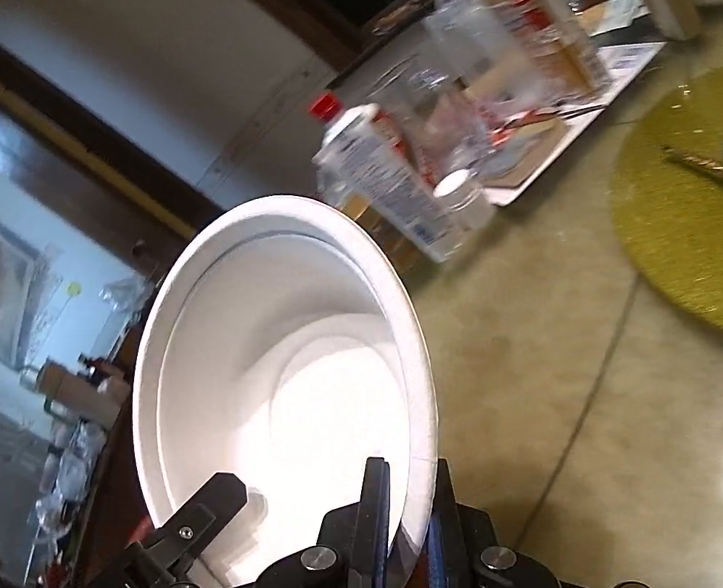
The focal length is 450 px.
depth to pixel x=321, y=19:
140cm
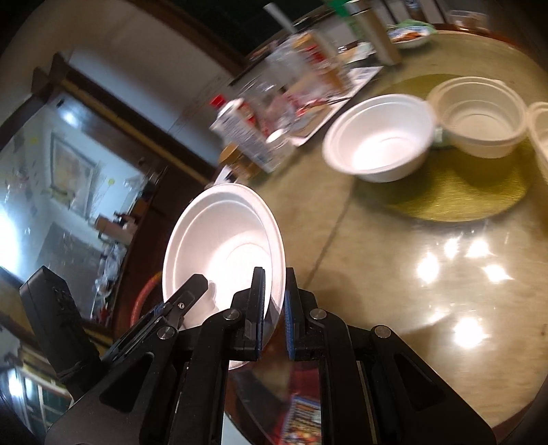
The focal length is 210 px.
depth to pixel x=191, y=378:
5cm
